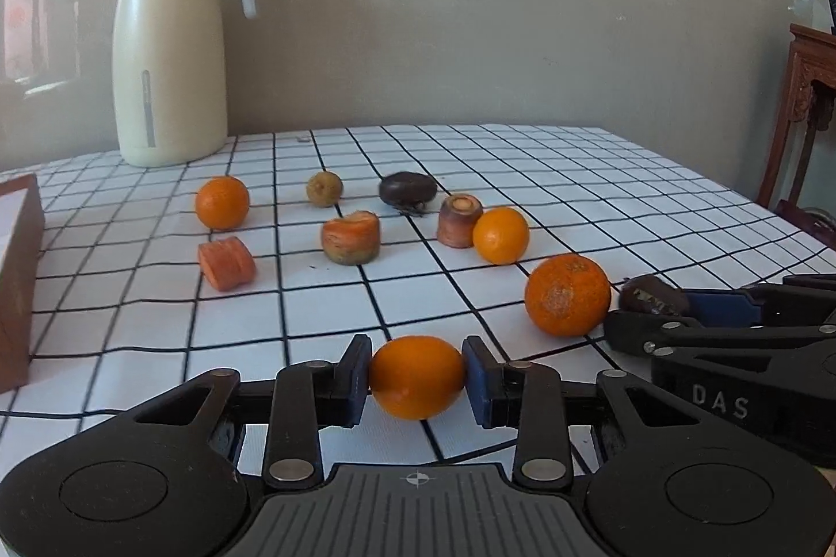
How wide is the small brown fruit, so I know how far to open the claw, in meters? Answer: 0.028 meters
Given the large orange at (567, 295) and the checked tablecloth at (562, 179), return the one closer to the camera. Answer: the large orange
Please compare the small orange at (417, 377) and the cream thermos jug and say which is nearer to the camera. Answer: the small orange
